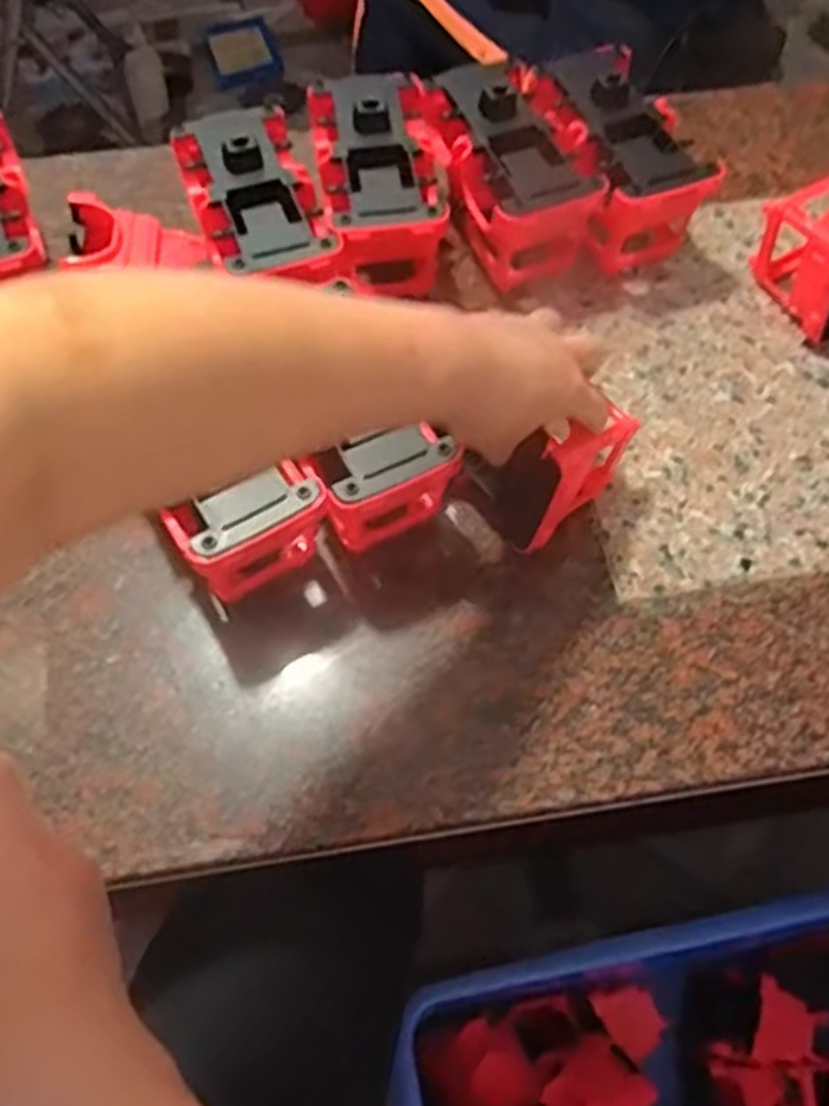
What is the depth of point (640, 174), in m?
0.61
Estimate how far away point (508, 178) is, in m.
0.59
